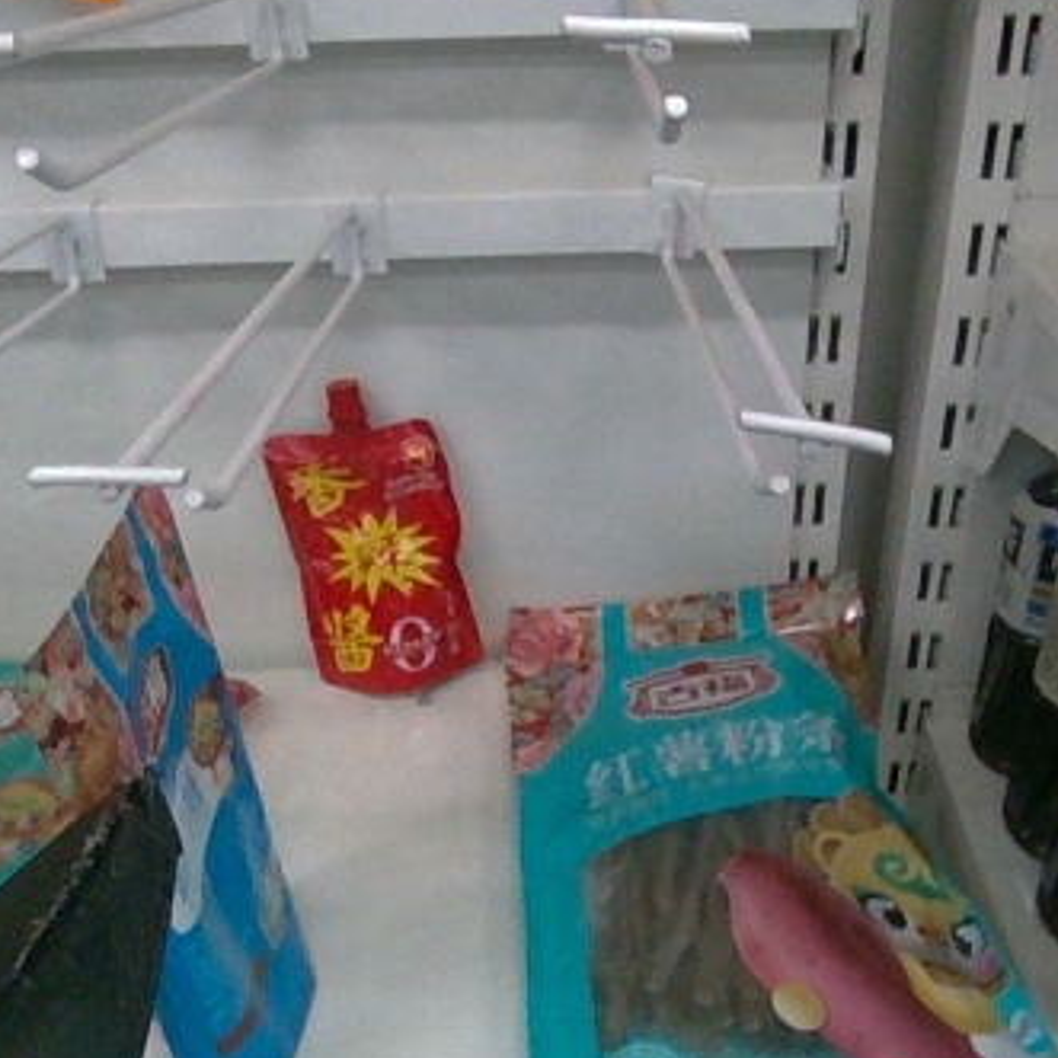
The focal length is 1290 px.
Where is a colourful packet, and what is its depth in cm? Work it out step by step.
Location: (369, 506)
Opposite edges: (335, 381), (414, 688)
Size in the image = sqrt((414 - 335)^2 + (688 - 381)^2) = 317 px
Physical size ≈ 17.5 cm
Depth = focal length * physical size / size in the image = 1290 * 17.5 / 317 = 71.2 cm
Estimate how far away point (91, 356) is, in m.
0.649
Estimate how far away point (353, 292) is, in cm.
58.6
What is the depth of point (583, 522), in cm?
71.5
